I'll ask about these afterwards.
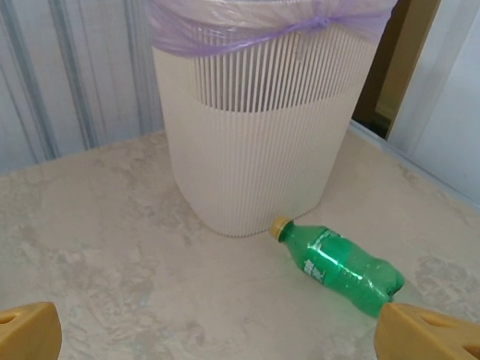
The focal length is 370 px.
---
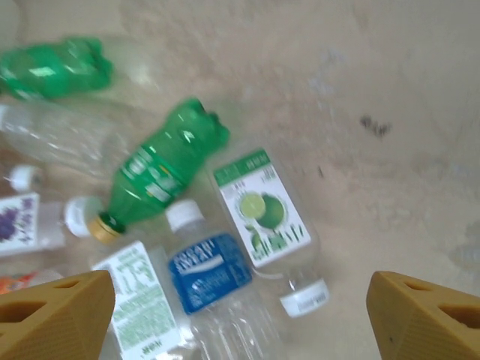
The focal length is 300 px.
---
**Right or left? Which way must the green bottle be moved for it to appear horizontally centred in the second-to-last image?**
left

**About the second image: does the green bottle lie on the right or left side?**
left

